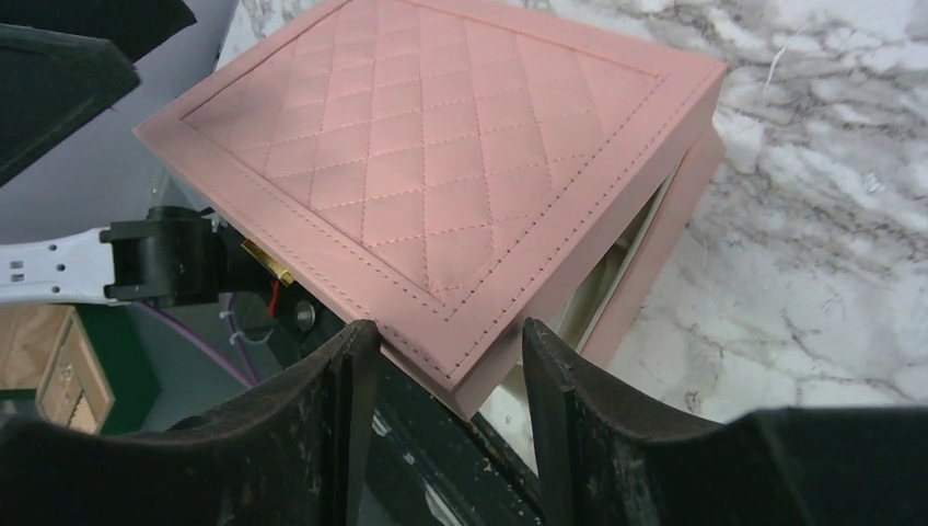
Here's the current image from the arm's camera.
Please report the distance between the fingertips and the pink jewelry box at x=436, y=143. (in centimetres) The straight-line distance between the gripper tips and the pink jewelry box at x=436, y=143 is 7.8 cm.
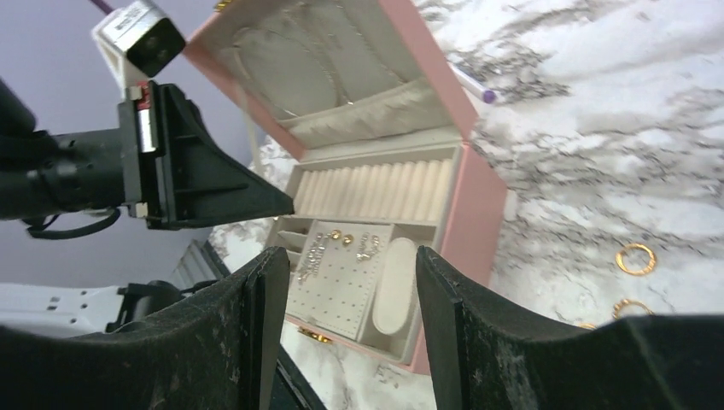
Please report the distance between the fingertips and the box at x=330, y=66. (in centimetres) The straight-line distance between the gripper tips and the box at x=330, y=66 is 20.9 cm.
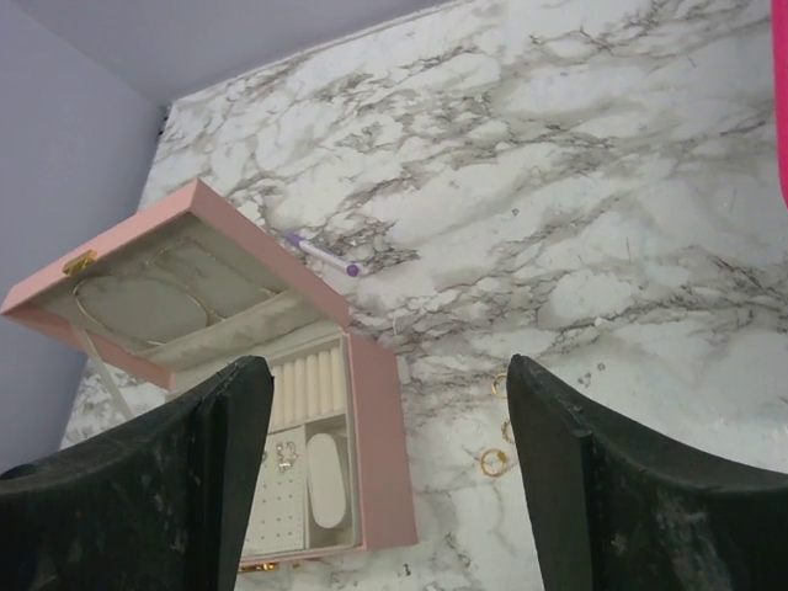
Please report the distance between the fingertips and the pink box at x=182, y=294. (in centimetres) The straight-line distance between the gripper tips and the pink box at x=182, y=294 is 34.2 cm.
